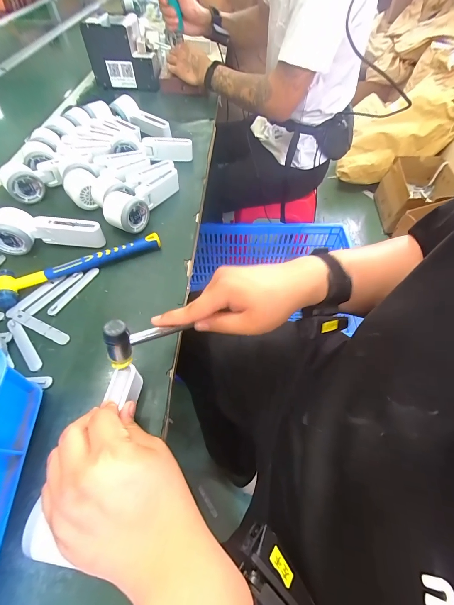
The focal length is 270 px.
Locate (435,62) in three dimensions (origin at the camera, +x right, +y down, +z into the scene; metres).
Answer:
(1.372, -1.579, 1.774)

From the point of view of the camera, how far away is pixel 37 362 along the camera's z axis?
0.345 meters

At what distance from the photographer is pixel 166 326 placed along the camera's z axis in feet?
0.984

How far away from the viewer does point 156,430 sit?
0.304 m

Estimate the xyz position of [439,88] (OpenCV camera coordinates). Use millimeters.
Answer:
(1370, -1380, 1740)

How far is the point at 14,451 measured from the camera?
266 millimetres

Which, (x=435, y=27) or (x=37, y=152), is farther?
(x=435, y=27)

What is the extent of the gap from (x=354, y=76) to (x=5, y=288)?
0.910 m

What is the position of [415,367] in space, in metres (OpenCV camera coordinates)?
(0.157, 0.054, 0.224)

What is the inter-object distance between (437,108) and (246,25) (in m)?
1.270

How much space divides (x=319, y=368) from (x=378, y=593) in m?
0.208

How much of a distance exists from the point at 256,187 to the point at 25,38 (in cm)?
165.5

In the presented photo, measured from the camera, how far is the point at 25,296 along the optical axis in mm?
402

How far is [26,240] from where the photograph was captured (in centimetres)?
42.9

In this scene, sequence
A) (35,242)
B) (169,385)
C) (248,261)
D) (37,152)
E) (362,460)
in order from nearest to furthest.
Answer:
1. (362,460)
2. (169,385)
3. (35,242)
4. (37,152)
5. (248,261)

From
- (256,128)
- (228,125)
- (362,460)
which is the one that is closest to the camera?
(362,460)

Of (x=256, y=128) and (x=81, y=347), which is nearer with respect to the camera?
(x=81, y=347)

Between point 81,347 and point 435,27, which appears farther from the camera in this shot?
point 435,27

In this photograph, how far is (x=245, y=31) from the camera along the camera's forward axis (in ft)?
2.782

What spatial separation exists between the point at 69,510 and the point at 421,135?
80.41 inches

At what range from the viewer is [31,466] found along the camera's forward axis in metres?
0.288

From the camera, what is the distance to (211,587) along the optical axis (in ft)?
0.601

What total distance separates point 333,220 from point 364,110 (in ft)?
3.558
